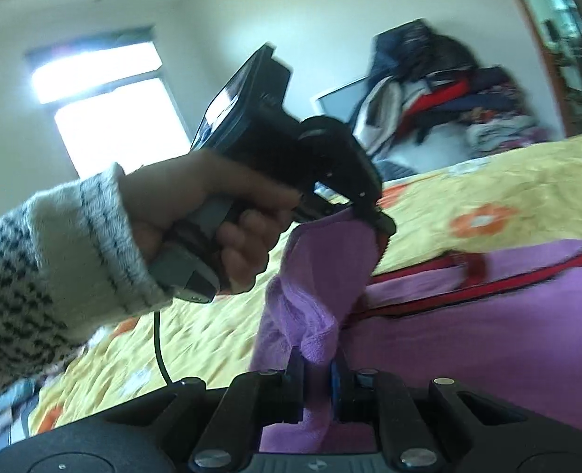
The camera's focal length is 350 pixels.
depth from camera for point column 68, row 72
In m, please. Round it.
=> 2.1
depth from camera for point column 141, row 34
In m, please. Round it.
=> 2.6
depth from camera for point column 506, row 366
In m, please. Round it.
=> 0.2
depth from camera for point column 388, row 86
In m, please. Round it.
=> 1.9
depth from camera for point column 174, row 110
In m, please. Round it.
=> 2.9
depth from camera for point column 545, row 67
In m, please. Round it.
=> 1.7
